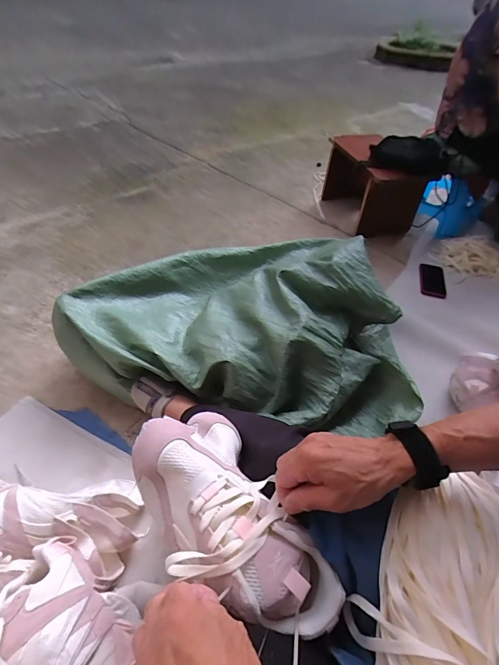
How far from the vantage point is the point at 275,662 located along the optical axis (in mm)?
289

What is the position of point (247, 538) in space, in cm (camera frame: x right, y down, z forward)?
(-0.2, 18.5, 32.0)

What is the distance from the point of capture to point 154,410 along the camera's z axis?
758 millimetres

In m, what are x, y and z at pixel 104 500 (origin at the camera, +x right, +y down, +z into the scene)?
(-0.257, 0.297, 0.630)

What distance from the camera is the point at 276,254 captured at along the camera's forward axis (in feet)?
3.44

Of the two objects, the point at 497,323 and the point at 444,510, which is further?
the point at 497,323

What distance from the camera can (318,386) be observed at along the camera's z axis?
776 mm

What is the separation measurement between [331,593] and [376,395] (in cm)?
63.0

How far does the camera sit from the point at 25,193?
69.36 inches

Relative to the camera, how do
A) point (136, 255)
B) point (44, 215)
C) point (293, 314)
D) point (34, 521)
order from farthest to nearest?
point (44, 215) → point (136, 255) → point (293, 314) → point (34, 521)

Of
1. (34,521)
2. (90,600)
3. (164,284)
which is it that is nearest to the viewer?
(90,600)

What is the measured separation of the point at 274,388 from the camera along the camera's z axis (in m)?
0.78

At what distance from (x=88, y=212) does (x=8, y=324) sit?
77.5cm

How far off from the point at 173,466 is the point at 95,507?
1.173 ft

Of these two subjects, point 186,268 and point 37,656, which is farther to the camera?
point 186,268

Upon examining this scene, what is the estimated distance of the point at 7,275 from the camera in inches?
49.32

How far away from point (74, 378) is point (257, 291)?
21.05 inches

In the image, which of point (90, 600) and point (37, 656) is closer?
point (37, 656)

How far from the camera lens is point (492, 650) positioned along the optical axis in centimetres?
27.0

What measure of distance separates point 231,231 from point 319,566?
4.389 ft

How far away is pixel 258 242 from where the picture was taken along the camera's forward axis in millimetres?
1475

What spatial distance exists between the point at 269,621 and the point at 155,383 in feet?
1.73

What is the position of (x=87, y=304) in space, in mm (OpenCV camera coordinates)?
(-375, -65, 822)
